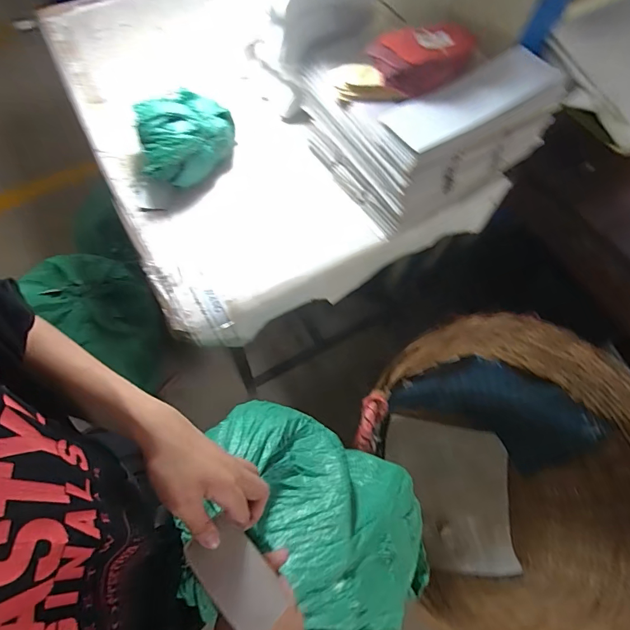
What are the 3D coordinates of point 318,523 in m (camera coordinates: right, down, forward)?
(0.004, 0.276, 0.551)

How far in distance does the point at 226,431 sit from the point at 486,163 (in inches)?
24.70

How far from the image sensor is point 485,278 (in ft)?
4.39

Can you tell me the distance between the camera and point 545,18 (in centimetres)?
68.8

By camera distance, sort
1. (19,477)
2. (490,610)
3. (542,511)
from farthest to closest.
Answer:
(542,511), (490,610), (19,477)

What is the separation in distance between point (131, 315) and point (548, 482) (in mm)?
1383

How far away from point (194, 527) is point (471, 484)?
1.29 metres

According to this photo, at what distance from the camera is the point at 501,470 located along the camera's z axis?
1.44m

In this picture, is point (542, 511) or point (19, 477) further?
point (542, 511)

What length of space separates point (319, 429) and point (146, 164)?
0.58 m

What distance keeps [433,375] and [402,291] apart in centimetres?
32.5

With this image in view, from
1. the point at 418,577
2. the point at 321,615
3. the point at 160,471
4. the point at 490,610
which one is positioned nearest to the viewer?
the point at 160,471

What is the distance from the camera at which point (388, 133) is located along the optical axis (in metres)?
0.64

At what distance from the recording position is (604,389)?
108.4 centimetres

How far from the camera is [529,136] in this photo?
27.49 inches

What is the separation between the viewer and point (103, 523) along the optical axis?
1.037 feet

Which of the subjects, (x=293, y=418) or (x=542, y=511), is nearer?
(x=293, y=418)

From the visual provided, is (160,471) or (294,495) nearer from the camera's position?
(160,471)

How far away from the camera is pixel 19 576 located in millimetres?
232

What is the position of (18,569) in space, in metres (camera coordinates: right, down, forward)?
(-0.168, 0.143, 0.232)

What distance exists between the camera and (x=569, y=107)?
0.76 metres

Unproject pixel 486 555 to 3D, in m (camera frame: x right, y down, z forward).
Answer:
(0.523, 0.733, 1.285)

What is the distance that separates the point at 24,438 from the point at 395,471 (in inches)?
23.86
